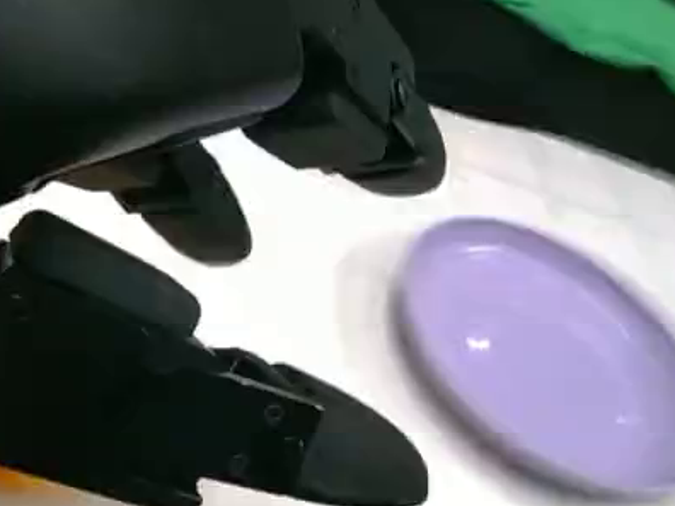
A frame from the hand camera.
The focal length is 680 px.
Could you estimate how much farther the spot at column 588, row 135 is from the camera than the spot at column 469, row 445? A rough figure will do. The spot at column 588, row 135 is more remote from the camera than the spot at column 469, row 445 by 34 centimeters.
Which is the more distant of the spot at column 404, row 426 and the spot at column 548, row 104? Comparing the spot at column 404, row 426 with the spot at column 548, row 104, the object at greater depth is the spot at column 548, row 104.
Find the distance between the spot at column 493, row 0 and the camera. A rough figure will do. The camera is separated from the spot at column 493, row 0 by 61 centimeters.
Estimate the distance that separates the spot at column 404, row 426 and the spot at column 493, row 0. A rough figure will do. A string stretched from the spot at column 404, row 426 to the spot at column 493, row 0 would measure 43 centimeters.
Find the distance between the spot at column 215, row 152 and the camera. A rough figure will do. The estimated depth of the spot at column 215, row 152 from the camera is 43 centimeters.
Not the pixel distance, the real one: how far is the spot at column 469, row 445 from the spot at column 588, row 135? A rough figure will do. A string stretched from the spot at column 469, row 445 to the spot at column 588, row 135 would measure 44 centimeters.
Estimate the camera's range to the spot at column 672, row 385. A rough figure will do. The depth of the spot at column 672, row 385 is 40 centimeters.
